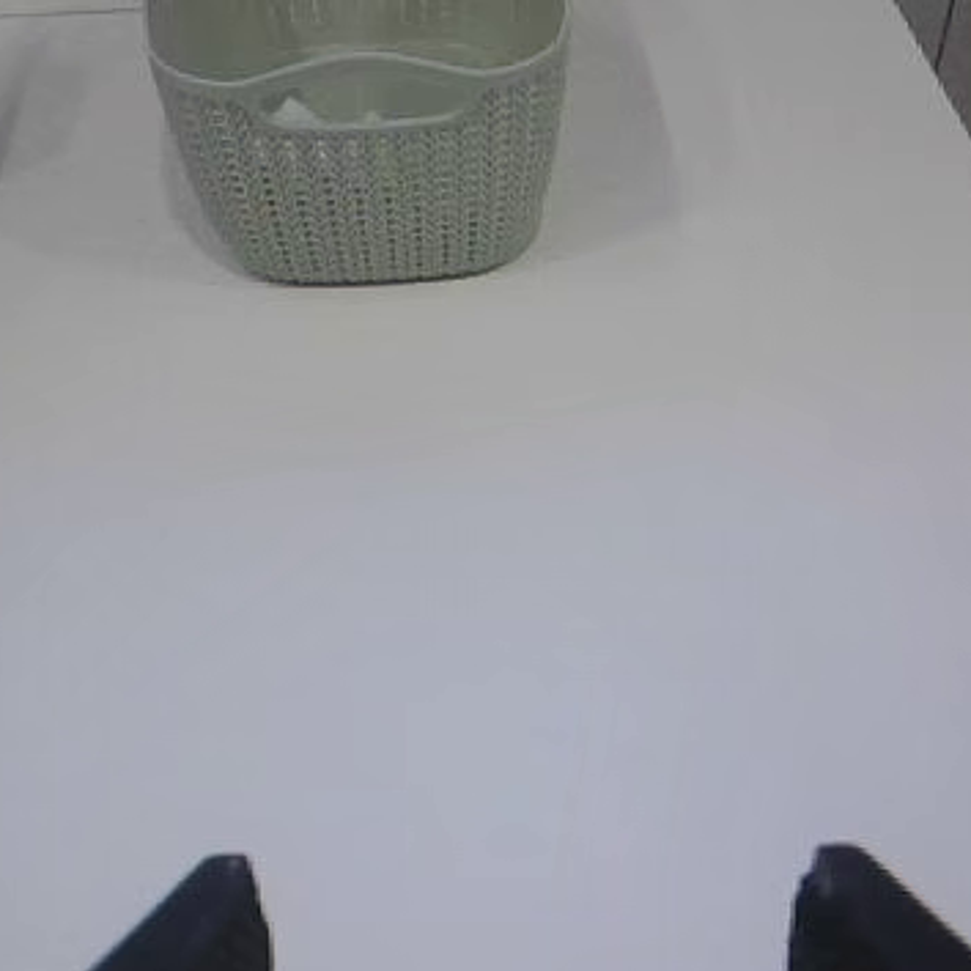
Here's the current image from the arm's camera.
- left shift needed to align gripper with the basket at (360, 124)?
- Yes.
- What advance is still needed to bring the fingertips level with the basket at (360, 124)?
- 39.1 cm.
